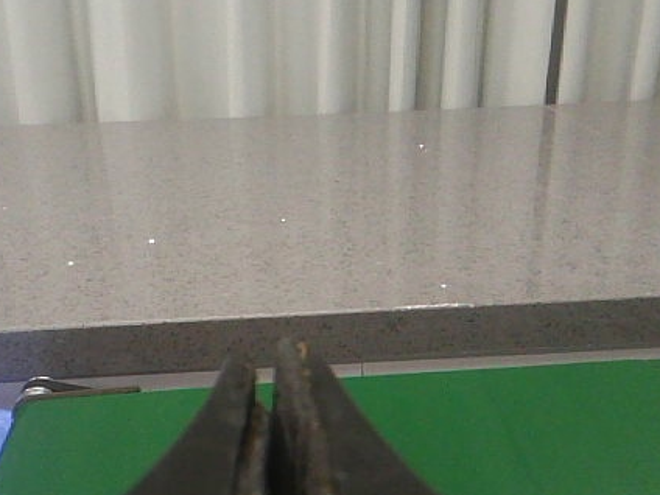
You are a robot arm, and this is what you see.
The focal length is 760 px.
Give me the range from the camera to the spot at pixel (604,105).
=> 120 cm
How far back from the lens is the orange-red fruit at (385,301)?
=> no orange-red fruit in this image
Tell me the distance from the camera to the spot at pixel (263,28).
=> 113 cm
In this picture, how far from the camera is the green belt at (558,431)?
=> 46 cm
